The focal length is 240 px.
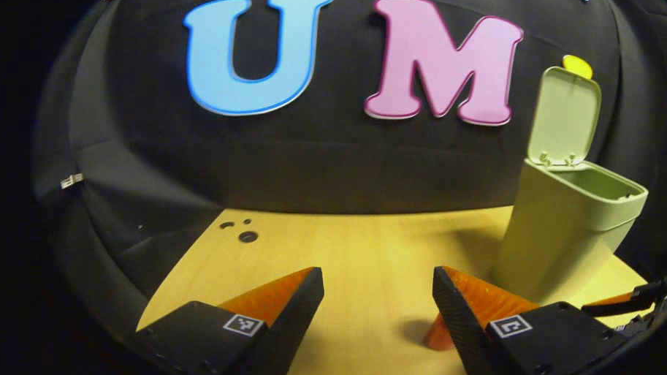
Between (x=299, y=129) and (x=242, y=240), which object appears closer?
(x=299, y=129)

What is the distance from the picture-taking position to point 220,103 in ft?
1.433

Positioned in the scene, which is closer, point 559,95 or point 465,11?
point 559,95

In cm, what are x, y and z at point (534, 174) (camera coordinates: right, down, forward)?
(30.7, -1.6, 26.3)

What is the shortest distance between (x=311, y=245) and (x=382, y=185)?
24.2 cm

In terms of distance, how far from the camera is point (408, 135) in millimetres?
478

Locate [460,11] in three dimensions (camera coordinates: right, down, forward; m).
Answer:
(0.249, -0.431, 0.307)

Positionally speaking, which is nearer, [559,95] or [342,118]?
[559,95]

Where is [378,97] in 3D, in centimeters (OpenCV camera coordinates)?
(8.6, -20.5, 43.2)

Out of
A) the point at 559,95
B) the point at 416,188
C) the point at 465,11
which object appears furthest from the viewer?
the point at 416,188

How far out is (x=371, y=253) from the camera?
20.41 inches

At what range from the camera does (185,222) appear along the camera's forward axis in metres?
0.626

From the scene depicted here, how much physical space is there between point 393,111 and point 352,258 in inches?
14.68

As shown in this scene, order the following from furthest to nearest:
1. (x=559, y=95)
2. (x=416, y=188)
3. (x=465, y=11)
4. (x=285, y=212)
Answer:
1. (x=285, y=212)
2. (x=416, y=188)
3. (x=465, y=11)
4. (x=559, y=95)

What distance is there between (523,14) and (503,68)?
0.210m

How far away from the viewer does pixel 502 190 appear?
545 millimetres

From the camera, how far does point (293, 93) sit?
17.00 inches

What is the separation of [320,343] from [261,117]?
19.46 inches

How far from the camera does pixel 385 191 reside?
57.6cm

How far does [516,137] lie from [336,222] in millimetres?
552

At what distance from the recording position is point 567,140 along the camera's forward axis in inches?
10.30

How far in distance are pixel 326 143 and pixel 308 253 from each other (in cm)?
28.5

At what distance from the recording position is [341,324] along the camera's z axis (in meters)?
0.337
